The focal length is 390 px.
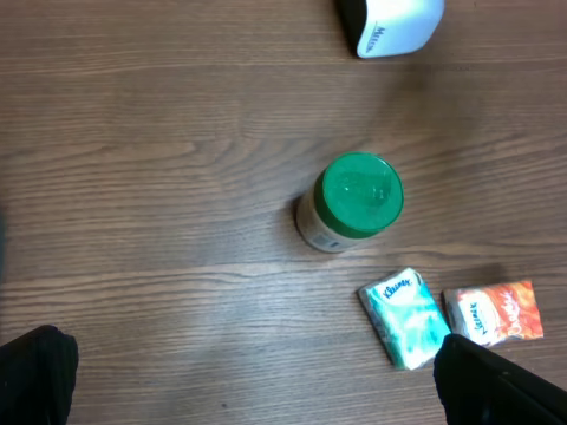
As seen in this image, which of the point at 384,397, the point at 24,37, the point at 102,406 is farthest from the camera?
the point at 24,37

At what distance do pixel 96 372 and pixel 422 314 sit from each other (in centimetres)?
27.6

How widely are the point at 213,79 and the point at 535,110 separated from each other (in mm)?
375

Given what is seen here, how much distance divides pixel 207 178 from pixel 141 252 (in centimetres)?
9.1

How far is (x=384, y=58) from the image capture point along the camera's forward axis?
1.468 ft

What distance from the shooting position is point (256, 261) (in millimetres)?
350

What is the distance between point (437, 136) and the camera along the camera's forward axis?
0.43 meters

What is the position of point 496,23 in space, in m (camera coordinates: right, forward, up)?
(0.266, 0.499, 0.238)

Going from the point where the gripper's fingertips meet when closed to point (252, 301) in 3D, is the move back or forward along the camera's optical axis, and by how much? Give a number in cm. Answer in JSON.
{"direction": "forward", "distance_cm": 24.4}

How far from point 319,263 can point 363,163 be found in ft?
0.35

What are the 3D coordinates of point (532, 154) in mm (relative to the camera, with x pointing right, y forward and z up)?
(278, 449, 66)

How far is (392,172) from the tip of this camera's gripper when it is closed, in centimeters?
24.1

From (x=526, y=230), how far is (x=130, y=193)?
40.2cm

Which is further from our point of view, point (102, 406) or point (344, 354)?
point (344, 354)

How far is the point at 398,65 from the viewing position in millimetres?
448

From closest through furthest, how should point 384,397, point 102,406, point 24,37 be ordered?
point 102,406 < point 384,397 < point 24,37

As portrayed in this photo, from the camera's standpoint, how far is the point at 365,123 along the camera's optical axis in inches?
16.42

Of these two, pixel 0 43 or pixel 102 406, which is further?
pixel 0 43

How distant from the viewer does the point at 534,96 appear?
47.5cm

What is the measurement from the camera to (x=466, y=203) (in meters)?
0.41

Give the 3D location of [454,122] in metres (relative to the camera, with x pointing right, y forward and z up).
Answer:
(0.189, 0.441, 0.100)

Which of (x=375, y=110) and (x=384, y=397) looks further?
(x=375, y=110)

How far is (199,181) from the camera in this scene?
0.36 m

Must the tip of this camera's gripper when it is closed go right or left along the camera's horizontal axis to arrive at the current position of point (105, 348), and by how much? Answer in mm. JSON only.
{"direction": "left", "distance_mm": 138}

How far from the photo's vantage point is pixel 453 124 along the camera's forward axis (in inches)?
17.29

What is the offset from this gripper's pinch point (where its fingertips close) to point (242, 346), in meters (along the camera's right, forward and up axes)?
(-0.027, 0.232, -0.081)

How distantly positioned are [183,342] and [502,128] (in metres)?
0.41
